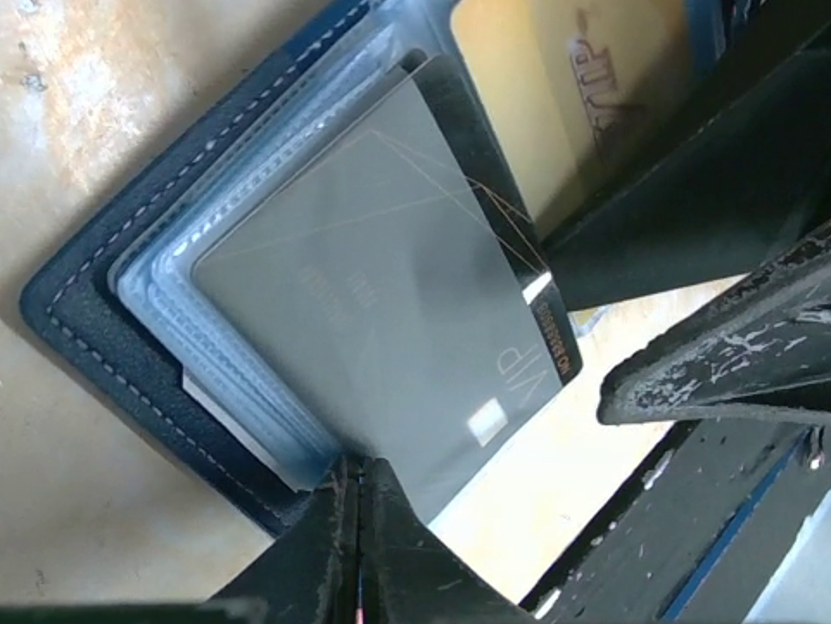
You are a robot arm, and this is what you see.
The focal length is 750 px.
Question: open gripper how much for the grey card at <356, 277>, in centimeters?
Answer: 4.9cm wide.

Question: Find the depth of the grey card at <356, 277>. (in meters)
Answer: Roughly 0.132m from the viewpoint.

